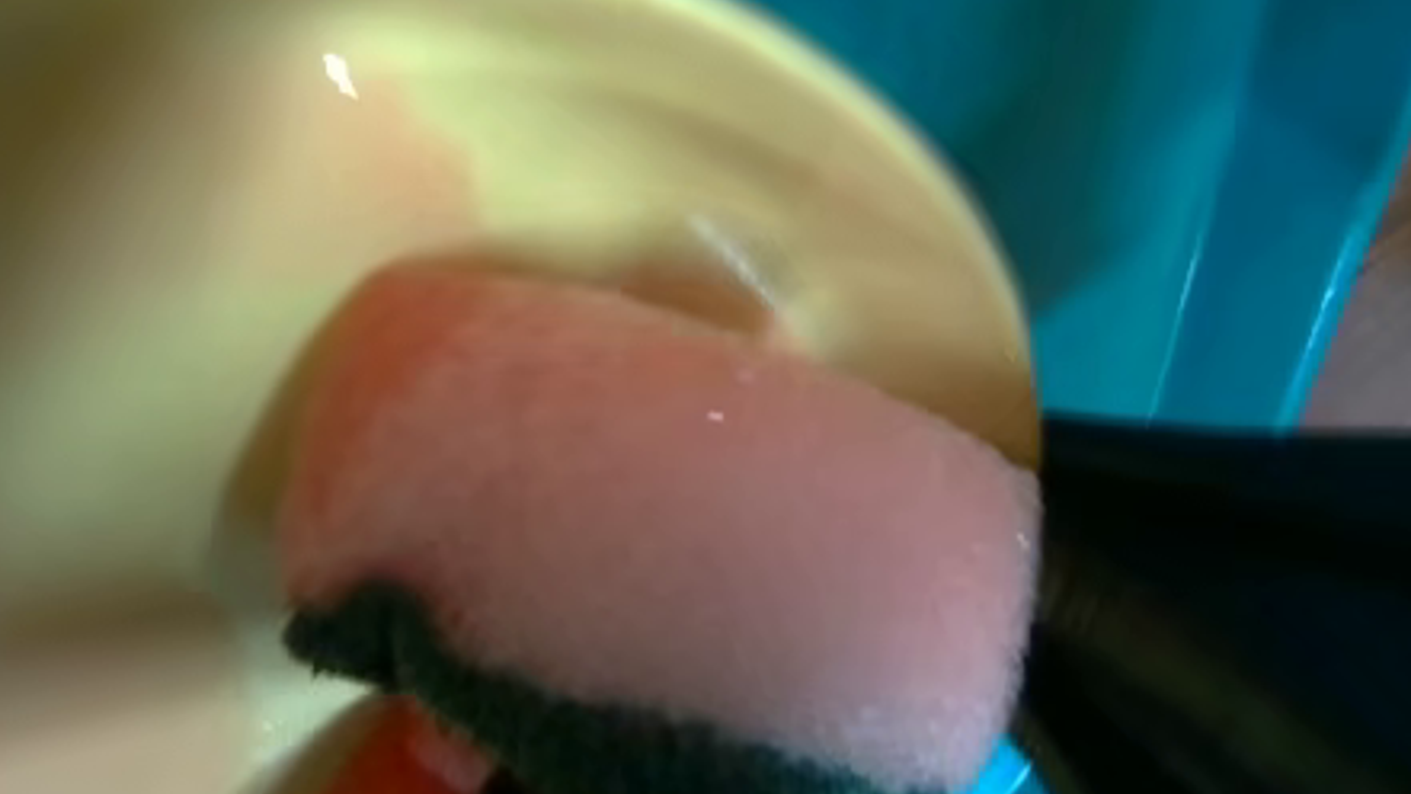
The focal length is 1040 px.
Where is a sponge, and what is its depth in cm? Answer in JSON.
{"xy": [644, 542], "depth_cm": 6.0}
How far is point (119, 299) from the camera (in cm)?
6.3
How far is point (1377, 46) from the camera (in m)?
0.120
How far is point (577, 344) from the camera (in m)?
0.064
